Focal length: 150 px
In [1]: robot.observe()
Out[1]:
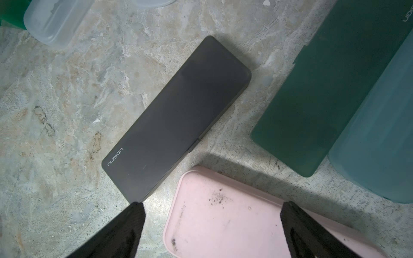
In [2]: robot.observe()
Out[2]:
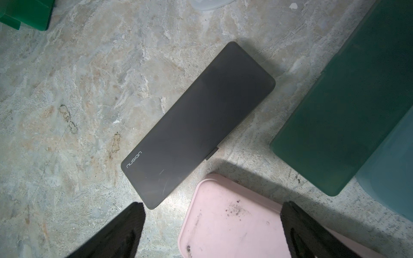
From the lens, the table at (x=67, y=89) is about 240 mm away.
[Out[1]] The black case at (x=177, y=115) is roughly 71 mm across.
